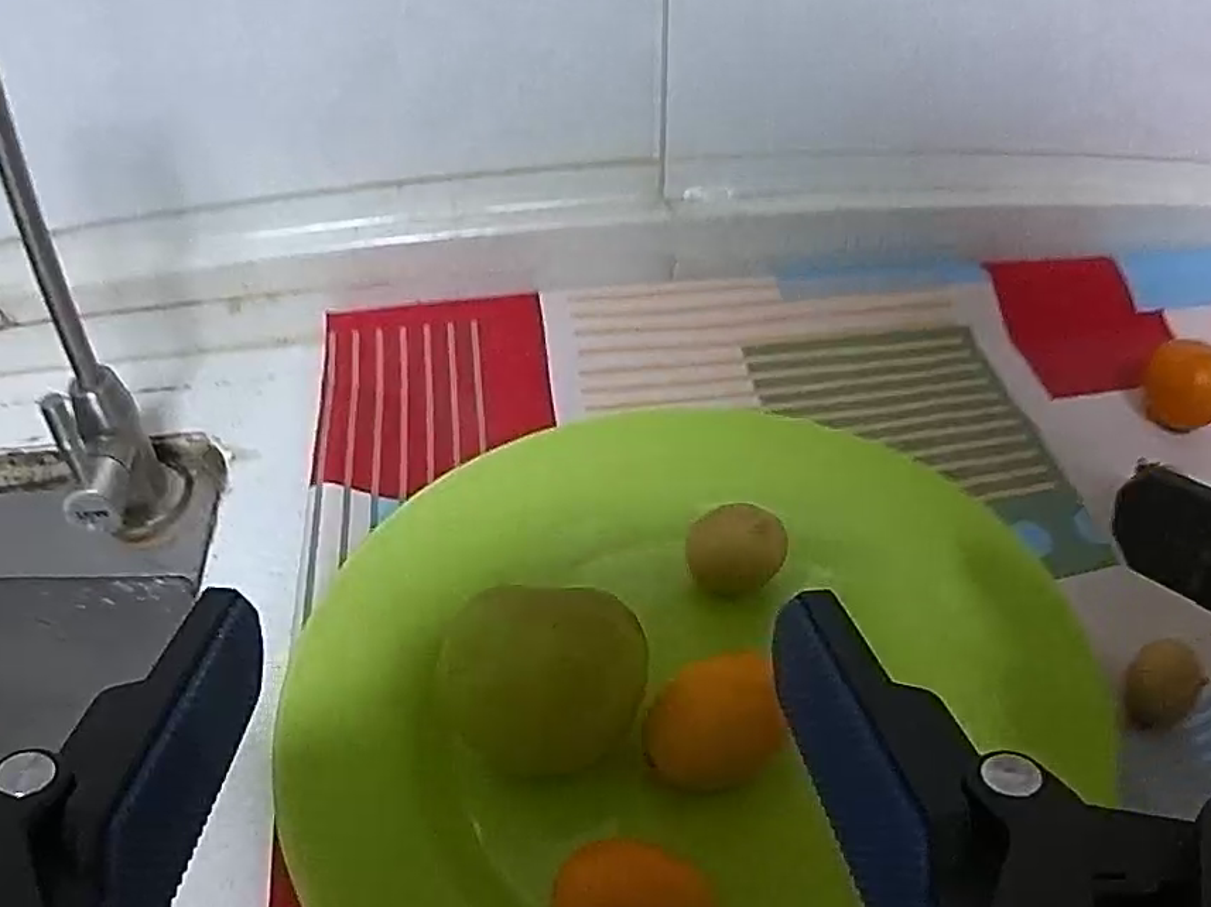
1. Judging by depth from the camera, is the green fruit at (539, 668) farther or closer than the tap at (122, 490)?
Closer.
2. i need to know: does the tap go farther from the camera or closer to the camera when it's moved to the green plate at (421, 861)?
Closer.
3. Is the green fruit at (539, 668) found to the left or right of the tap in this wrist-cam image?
Right.
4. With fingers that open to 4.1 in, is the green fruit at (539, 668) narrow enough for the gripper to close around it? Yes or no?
Yes.
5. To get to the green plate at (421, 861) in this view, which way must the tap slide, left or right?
Right.
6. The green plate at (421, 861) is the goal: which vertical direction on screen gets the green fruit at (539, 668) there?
Down.
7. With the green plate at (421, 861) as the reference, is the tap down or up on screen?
Up.
